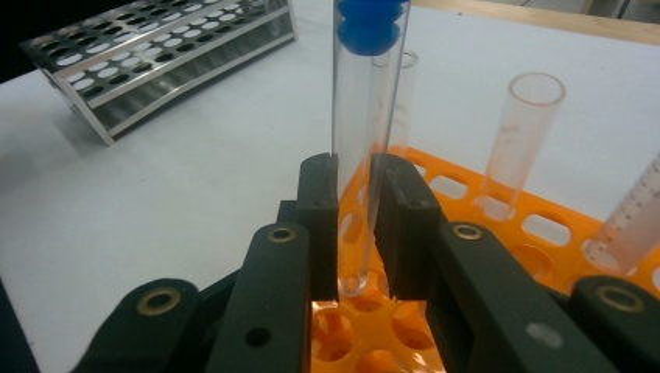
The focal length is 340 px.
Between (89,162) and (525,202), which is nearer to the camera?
(525,202)

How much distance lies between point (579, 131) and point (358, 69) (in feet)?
0.848

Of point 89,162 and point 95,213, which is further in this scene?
point 89,162

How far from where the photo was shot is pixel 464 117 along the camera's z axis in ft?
0.898

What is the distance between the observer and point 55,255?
227 mm

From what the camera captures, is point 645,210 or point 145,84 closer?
point 645,210

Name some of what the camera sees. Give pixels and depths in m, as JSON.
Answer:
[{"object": "blue-capped tube", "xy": [365, 115], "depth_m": 0.065}]

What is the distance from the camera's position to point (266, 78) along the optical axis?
35.6 centimetres

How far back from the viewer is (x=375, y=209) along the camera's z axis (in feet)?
0.286

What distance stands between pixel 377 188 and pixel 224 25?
340 mm

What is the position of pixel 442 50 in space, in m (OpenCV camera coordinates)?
(0.119, -0.143, 0.353)

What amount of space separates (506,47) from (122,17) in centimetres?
38.3

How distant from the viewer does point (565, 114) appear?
0.855 feet

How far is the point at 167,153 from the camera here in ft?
0.951

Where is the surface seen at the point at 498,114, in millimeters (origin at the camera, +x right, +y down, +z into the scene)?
(136, -58, 271)

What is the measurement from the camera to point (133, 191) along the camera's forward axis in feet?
0.859

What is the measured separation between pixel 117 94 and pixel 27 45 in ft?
0.332

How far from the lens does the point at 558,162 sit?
0.748 feet
